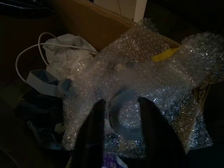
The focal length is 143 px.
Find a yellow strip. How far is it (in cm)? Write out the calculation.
Location: (164, 54)
Opposite edges: (153, 60), (178, 48)
Size in pixels = √((178 − 153)² + (60 − 48)²) = 28 px
Real size ≈ 4.4 cm
Depth = focal length × real size ÷ size in pixels = 143 × 4.4 ÷ 28 = 22.5 cm
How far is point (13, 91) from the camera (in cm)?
38.8
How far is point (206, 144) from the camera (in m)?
0.20
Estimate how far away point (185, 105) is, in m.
0.19
